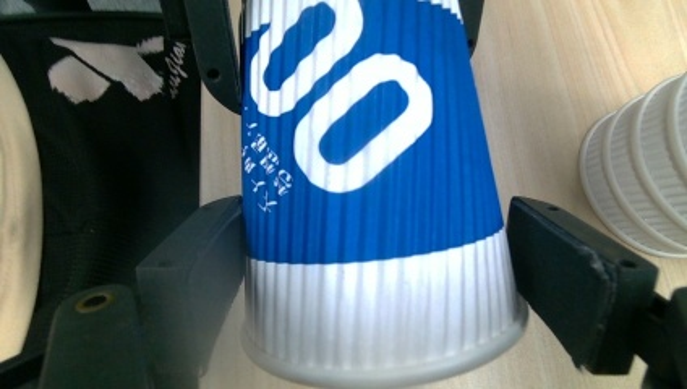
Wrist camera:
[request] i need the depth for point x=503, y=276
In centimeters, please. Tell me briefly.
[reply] The distance between the lens and point x=503, y=276 is 7.0 cm.
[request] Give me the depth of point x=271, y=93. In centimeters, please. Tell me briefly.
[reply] The z-distance from the camera to point x=271, y=93 is 6.8 cm.
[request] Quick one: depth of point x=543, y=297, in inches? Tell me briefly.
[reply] Relative to the camera, point x=543, y=297 sits at a depth of 2.9 in.
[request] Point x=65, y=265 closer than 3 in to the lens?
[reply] No
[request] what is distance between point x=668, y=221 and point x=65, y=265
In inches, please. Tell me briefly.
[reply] The actual distance between point x=668, y=221 and point x=65, y=265 is close to 12.0 in.
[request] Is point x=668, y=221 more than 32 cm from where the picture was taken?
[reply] No
